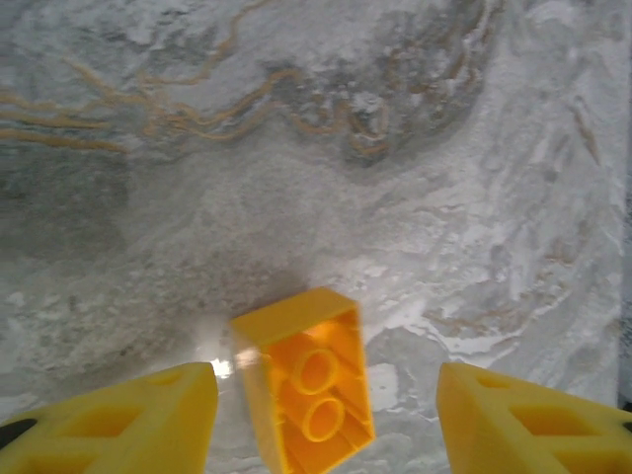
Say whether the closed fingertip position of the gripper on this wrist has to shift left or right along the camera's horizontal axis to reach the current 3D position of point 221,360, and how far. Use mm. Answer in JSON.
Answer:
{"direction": "left", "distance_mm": 31}

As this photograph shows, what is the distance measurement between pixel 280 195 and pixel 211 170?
0.072ft

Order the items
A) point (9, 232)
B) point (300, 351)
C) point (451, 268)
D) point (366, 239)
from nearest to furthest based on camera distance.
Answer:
1. point (9, 232)
2. point (300, 351)
3. point (366, 239)
4. point (451, 268)

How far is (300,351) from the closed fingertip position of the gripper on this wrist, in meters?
0.014

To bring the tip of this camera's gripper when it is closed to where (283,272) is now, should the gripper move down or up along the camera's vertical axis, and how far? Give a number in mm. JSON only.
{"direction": "up", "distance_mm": 24}

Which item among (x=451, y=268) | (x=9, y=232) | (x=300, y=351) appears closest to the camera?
(x=9, y=232)

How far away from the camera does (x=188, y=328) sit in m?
0.107

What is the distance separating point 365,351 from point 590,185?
0.178m

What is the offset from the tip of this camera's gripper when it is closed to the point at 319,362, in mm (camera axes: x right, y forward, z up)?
(-2, 14, 0)

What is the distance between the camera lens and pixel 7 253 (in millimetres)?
83

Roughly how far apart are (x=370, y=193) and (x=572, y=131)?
14.2 cm

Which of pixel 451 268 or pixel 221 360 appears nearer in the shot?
pixel 221 360

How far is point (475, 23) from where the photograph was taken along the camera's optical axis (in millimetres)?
153

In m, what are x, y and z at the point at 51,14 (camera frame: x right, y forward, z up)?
(-0.057, 0.082, 0.048)

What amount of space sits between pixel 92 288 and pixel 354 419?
83 millimetres

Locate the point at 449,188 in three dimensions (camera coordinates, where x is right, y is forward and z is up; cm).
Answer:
(5.3, 15.8, 2.0)

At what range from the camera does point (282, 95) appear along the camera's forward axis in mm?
113

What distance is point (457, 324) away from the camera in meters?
0.174

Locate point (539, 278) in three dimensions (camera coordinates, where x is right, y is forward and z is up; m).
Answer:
(0.118, 0.208, -0.022)

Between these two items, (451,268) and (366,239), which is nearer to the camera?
(366,239)

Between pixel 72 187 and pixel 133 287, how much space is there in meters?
0.028

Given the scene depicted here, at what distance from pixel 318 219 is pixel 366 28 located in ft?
0.211

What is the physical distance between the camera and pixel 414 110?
5.56 inches

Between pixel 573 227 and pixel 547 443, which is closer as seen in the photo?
pixel 547 443

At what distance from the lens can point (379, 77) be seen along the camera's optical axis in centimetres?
13.1

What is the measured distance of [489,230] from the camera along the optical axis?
0.177m

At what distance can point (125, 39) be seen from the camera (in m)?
0.089
